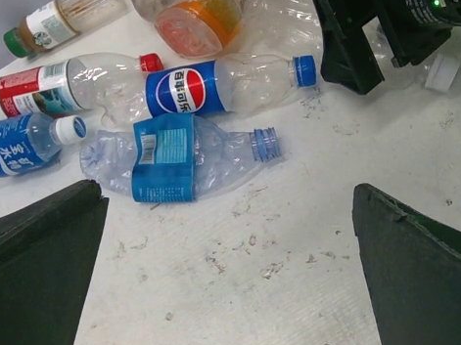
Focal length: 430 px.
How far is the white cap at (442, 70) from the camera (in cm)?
41.8
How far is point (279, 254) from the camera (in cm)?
37.1
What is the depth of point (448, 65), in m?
0.395
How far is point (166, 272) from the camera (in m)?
0.395
